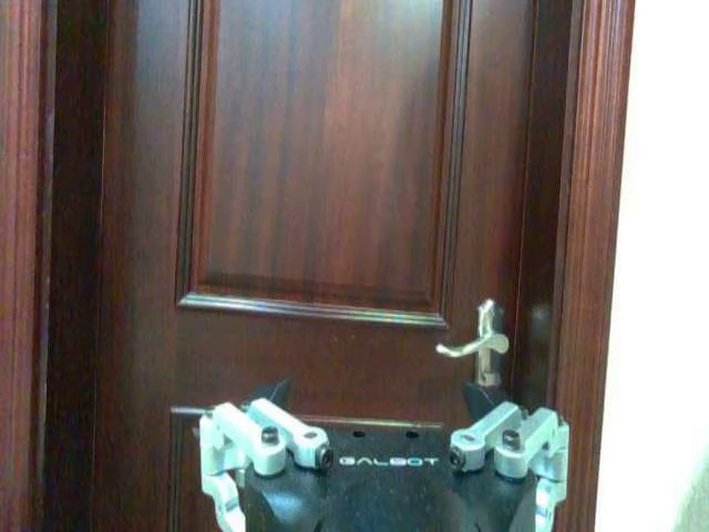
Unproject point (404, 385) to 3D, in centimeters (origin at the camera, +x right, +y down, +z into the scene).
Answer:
(7.4, 14.5, 60.2)

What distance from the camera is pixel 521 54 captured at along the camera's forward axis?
60.8cm

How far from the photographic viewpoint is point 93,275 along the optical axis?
0.535m

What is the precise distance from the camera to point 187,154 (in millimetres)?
568

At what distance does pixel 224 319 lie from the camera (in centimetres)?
57.6

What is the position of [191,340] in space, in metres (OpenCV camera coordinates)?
(-0.269, 0.085, 0.572)

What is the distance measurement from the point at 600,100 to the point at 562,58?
74 mm

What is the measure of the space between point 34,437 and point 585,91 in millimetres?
816

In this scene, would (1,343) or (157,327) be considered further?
(157,327)

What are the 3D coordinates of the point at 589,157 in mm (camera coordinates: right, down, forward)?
(322, -117, 505)

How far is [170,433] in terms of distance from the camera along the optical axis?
57.1 cm

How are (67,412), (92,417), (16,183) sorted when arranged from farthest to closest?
(92,417) → (67,412) → (16,183)

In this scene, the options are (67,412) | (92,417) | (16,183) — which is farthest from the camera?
(92,417)

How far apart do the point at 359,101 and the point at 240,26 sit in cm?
20.8

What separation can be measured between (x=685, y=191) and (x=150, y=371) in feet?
2.758

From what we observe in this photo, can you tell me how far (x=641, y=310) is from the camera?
53.3 cm

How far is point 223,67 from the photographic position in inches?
22.54

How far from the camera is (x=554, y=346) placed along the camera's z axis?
20.53 inches

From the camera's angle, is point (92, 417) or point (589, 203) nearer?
point (589, 203)

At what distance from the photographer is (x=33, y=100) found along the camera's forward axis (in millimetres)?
449

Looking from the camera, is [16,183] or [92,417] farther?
[92,417]

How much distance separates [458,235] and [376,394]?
241 mm

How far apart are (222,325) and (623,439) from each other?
2.050ft
